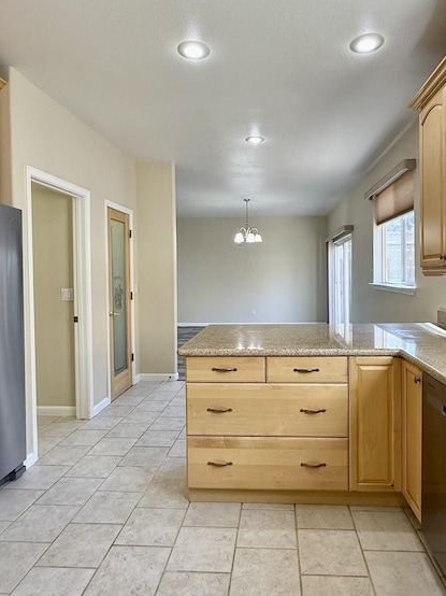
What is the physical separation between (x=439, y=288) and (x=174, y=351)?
10.0ft

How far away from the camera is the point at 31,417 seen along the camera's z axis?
9.66ft

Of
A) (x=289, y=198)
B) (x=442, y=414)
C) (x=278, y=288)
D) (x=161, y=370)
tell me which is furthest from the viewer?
(x=278, y=288)

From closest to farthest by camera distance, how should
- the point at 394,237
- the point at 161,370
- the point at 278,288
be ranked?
the point at 394,237, the point at 161,370, the point at 278,288

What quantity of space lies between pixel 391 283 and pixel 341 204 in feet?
10.2

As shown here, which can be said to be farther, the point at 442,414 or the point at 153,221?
the point at 153,221

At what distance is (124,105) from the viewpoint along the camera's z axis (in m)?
3.11

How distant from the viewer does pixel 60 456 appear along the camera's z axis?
3.07m

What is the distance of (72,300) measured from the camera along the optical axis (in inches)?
149

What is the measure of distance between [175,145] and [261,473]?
10.3 feet

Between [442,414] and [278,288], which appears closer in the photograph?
[442,414]

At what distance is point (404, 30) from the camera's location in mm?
2001

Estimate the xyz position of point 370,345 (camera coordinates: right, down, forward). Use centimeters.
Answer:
(80, 25, 213)

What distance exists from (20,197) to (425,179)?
2.56 m

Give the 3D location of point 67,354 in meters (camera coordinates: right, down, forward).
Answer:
(-1.39, 0.50, 3.84)

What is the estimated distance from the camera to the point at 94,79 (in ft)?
8.85

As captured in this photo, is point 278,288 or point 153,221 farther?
point 278,288

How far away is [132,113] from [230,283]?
6.35 metres

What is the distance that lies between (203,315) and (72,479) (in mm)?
6946

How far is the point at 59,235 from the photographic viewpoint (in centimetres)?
377

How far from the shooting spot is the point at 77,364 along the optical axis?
3.79 m

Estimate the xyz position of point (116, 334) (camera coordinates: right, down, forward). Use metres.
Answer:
(-1.10, 0.37, 4.45)

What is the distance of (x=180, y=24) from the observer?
6.66 feet
